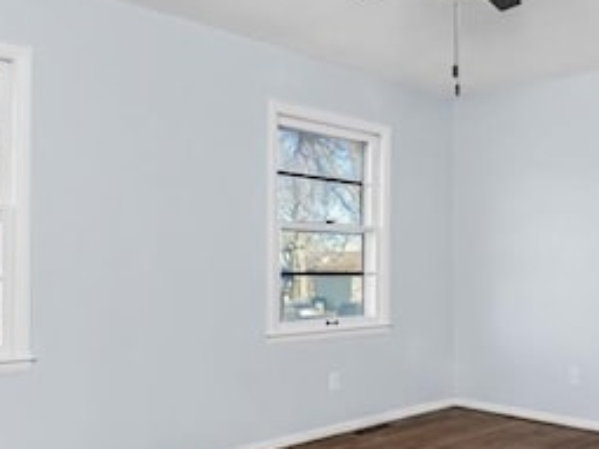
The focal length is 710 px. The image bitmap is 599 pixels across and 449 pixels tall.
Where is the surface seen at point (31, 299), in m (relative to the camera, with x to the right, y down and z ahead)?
(-1.28, 0.39, 3.85)

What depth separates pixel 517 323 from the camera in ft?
17.7

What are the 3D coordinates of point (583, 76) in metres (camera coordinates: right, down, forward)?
(2.12, -1.11, 5.04)

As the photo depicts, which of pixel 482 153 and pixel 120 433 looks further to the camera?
pixel 482 153

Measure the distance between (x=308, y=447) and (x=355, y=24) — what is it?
2.70 meters

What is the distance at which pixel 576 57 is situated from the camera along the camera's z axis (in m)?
4.62

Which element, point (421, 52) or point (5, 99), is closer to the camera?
point (5, 99)

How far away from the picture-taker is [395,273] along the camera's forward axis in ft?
18.0

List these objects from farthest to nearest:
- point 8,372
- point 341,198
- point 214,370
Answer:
point 341,198
point 214,370
point 8,372

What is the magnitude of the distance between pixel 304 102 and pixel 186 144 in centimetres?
96

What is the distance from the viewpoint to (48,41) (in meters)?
3.98

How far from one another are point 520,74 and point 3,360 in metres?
3.75

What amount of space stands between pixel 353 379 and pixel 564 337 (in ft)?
5.33

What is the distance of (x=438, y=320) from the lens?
19.0 ft

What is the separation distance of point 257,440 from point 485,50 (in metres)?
2.93

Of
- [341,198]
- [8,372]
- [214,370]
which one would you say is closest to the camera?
[8,372]

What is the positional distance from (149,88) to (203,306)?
130cm

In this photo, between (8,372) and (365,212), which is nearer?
(8,372)

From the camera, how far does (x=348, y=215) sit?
5.38m

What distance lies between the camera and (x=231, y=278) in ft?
15.0

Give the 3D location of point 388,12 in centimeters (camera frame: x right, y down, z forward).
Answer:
(52, -117, 400)

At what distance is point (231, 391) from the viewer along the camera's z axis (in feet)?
14.9

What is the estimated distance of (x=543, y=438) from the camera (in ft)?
15.3
